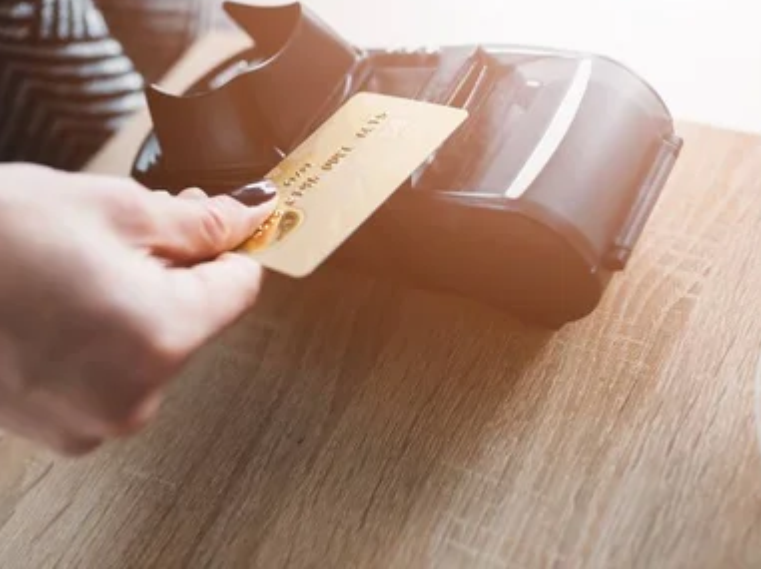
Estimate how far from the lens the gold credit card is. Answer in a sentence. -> The distance from the camera to the gold credit card is 0.56 m.
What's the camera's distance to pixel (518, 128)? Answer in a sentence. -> Relative to the camera, pixel (518, 128) sits at a depth of 0.57 m.
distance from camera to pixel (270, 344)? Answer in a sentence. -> The range from the camera to pixel (270, 344) is 0.60 m.
